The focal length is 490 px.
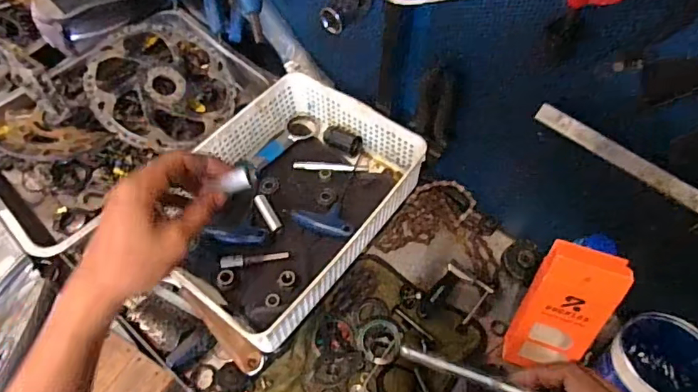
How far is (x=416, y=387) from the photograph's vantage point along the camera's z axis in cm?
59.4

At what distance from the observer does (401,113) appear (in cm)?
64.0

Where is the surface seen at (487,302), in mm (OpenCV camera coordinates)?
(181, 139, 646)

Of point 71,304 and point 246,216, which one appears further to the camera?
point 246,216

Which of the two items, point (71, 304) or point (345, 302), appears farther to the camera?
point (345, 302)

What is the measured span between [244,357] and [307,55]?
1.347 feet

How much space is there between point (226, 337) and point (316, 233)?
166mm

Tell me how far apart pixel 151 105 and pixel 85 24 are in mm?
191

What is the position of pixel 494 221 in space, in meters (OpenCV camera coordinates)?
(0.203, 0.035, 0.687)

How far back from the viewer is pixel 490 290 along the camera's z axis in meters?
0.642

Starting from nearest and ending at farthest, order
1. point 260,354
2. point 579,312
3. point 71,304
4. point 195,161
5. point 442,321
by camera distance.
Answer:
1. point 71,304
2. point 195,161
3. point 579,312
4. point 260,354
5. point 442,321

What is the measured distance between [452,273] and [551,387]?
29.8 cm

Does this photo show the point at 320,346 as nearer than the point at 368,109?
Yes

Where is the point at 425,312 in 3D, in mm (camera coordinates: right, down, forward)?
(98, 150, 635)

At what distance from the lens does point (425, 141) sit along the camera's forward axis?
0.635 metres

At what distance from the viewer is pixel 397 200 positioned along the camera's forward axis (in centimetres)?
65.6

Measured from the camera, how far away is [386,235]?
69.4 centimetres

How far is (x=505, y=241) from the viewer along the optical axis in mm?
681

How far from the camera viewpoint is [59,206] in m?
0.664

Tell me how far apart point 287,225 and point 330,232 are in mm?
58

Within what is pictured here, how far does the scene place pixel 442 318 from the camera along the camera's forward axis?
63.3cm

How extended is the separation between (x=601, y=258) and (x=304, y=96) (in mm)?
456

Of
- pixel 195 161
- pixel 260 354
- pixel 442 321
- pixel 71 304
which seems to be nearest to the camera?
pixel 71 304
